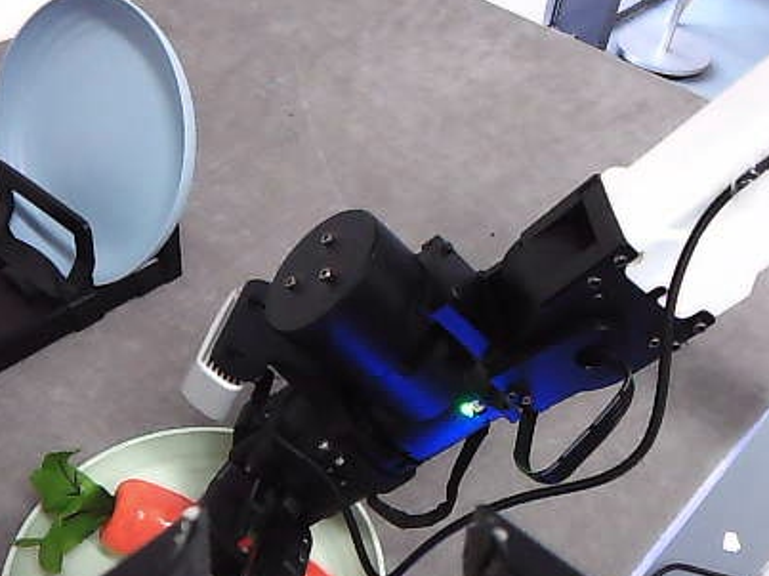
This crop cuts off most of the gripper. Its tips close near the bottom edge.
Q1. For alignment with the carrot near <151, 514>, what lateral step should the arm take? A rough figure will do. Spell it out.
A1. Left by one hundred seven millimetres

Q2. At what distance from the camera does the carrot near <151, 514> appear? A rough figure will do. Spell it out.
A2. Four hundred eighty-five millimetres

